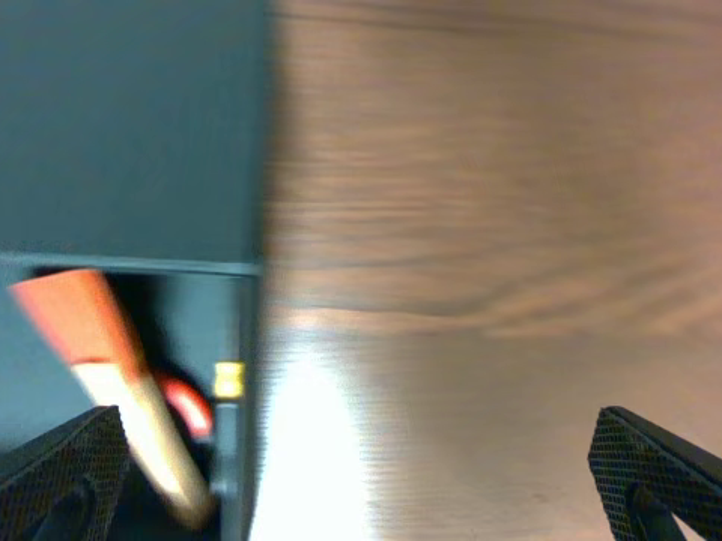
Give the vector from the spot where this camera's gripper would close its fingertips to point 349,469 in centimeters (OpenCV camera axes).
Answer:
(-0.6, 10.2, 23.9)

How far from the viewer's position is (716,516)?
0.065 metres

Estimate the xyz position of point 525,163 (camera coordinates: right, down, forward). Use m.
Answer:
(0.105, -0.069, 0.312)

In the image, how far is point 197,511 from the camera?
0.302 meters

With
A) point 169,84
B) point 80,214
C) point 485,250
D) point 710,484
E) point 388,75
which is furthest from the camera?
point 485,250

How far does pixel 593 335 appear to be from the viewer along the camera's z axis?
1.095ft

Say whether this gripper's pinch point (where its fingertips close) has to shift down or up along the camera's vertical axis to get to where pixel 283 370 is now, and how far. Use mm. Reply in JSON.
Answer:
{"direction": "down", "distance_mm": 31}

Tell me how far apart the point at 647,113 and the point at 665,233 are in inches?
3.16

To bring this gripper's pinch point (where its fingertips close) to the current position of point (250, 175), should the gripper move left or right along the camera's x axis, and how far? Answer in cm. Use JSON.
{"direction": "left", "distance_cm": 5.3}

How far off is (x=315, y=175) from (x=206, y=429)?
17.6 cm

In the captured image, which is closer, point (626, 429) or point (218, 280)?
point (626, 429)

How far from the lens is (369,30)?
0.293m

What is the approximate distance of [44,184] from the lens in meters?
0.228

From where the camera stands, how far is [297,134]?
0.298 meters

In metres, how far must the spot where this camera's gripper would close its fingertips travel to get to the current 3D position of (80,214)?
0.194

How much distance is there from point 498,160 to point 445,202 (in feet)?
0.140

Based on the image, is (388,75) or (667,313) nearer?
(388,75)

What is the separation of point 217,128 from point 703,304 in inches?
13.23

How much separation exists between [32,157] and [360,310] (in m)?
0.197

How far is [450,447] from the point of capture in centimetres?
33.7

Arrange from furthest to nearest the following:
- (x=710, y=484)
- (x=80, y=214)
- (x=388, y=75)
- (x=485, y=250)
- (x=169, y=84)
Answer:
1. (x=485, y=250)
2. (x=388, y=75)
3. (x=169, y=84)
4. (x=80, y=214)
5. (x=710, y=484)

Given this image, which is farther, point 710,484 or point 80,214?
point 80,214

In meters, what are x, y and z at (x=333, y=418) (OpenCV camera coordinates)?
(-0.019, 0.099, 0.327)

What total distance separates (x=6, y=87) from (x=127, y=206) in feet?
0.296

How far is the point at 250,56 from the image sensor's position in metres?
0.261

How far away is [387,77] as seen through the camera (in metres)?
0.297

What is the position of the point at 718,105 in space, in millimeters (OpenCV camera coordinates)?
(233, -107, 317)
